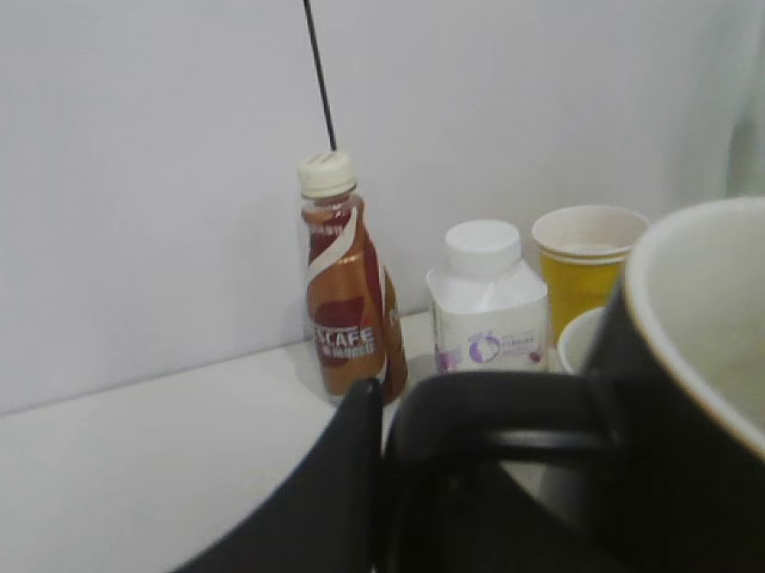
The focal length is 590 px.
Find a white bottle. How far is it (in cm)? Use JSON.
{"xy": [489, 305], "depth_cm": 29.4}
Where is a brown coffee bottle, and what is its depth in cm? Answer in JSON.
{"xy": [344, 293], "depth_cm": 34.5}
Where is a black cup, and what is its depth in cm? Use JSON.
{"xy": [699, 395], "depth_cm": 6.6}
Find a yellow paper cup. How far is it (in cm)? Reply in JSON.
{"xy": [586, 256], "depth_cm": 35.4}
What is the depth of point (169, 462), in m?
0.358
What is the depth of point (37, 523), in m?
0.328
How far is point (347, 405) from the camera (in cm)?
10.4
